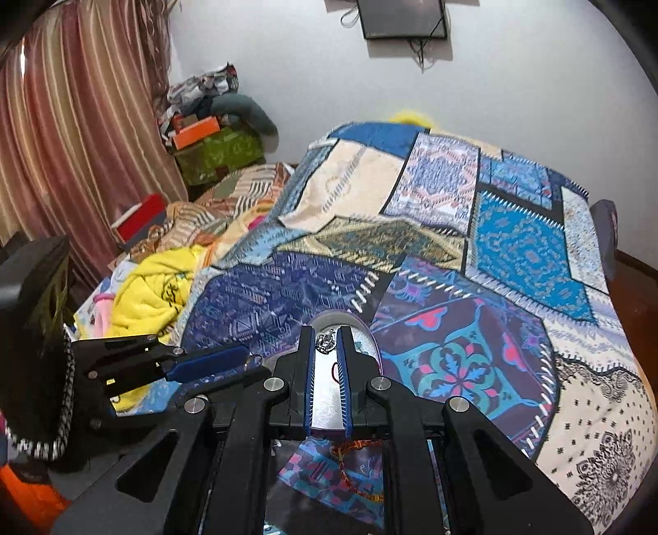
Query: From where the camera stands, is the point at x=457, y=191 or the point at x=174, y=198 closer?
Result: point at x=457, y=191
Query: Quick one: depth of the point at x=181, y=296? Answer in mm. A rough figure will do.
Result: 430
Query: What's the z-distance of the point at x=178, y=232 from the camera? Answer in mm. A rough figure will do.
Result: 753
